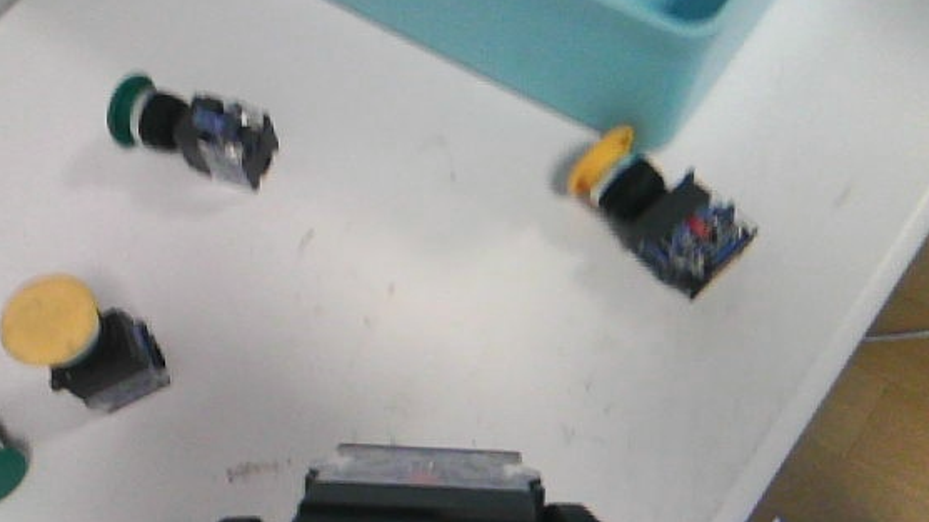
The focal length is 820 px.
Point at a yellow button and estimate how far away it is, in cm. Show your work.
Pixel: (50, 321)
Edges: (0, 320), (99, 320)
Span in pixels = 99 - 0 = 99 px
Actual span ≈ 4.2 cm
Distance = focal length * actual span / span in pixels = 820 * 4.2 / 99 = 34.8 cm
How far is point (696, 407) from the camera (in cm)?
35.5
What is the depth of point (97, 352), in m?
0.346
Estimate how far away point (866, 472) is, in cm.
113.0
